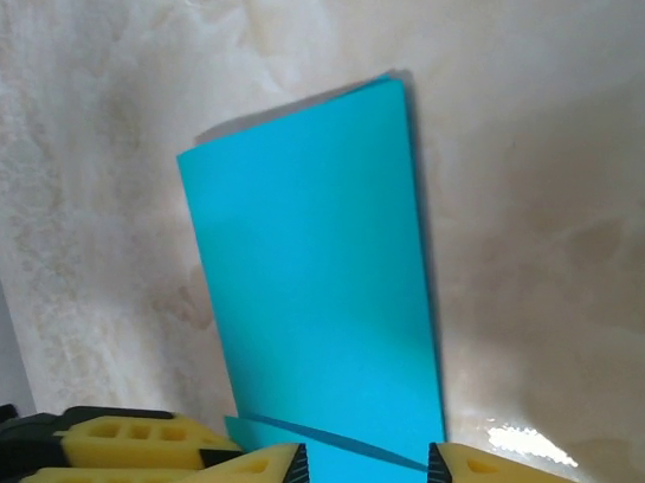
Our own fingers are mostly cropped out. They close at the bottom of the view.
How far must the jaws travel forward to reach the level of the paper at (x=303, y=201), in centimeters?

5.9

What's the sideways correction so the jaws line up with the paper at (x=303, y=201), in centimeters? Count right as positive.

-1.8

